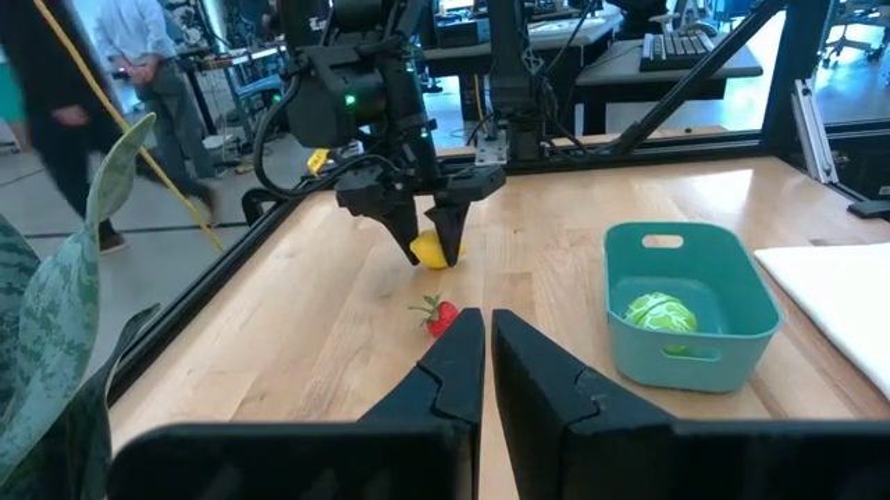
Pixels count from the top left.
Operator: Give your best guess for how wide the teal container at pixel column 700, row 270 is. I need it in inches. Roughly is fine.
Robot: about 5 inches
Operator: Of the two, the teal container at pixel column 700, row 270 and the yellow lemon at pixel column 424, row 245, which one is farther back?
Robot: the yellow lemon
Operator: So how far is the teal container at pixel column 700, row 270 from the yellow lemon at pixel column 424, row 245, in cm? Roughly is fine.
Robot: about 26 centimeters
